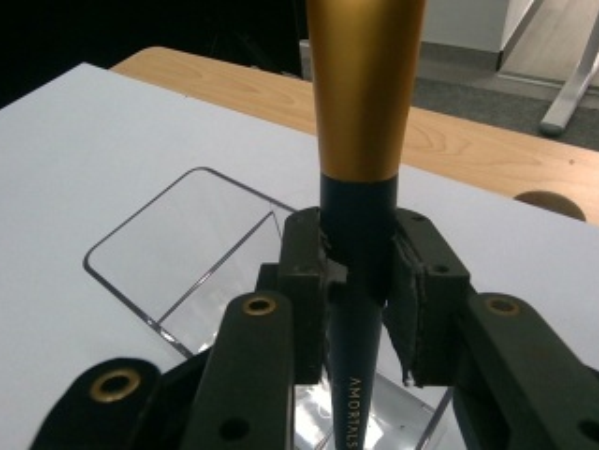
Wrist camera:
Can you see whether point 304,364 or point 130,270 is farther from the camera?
Point 130,270.
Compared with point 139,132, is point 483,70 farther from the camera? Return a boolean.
True
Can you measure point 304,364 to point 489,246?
Roughly 8 inches.
